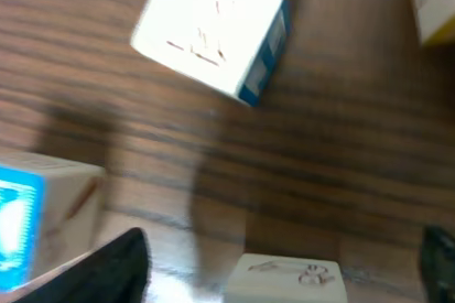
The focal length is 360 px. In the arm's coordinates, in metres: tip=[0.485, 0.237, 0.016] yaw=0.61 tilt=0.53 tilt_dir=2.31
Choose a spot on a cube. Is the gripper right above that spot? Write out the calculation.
Cube: pixel (284, 293)
Going straight down, the gripper lands at: (280, 246)
Error right in the picture ≈ 0.003 m
Error up in the picture ≈ -0.007 m
Picture right, in the arm's axes = (cos(yaw), sin(yaw)) = (cos(0.61), sin(0.61)) = (0.820, 0.573)
Picture up, in the arm's axes = (-sin(yaw), cos(yaw)) = (-0.573, 0.820)
Move = error right × picture right + error up × picture up = 0.003 × (0.820, 0.573) + (-0.007) × (-0.573, 0.820) = (0.006, -0.004) m
New position = tip + move = (0.485, 0.237) + (0.006, -0.004) = (0.491, 0.233) m
Length of the move = √(0.006² + (-0.004)²) = 0.007 m
Lined up (within 0.02 m)? 0.007 < 0.02, so yes
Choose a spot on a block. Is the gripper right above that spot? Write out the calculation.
Block: pixel (213, 28)
Going straight down, the gripper lands at: (280, 246)
Error right in the picture ≈ -0.015 m
Error up in the picture ≈ 0.058 m
Picture right, in the arm's axes = (cos(yaw), sin(yaw)) = (cos(0.61), sin(0.61)) = (0.820, 0.573)
Picture up, in the arm's axes = (-sin(yaw), cos(yaw)) = (-0.573, 0.820)
Move = error right × picture right + error up × picture up = -0.015 × (0.820, 0.573) + 0.058 × (-0.573, 0.820) = (-0.046, 0.039) m
New position = tip + move = (0.485, 0.237) + (-0.046, 0.039) = (0.439, 0.276) m
Length of the move = √((-0.046)² + 0.039²) = 0.060 m
Lined up (within 0.02 m)? 0.060 ≥ 0.02, so no
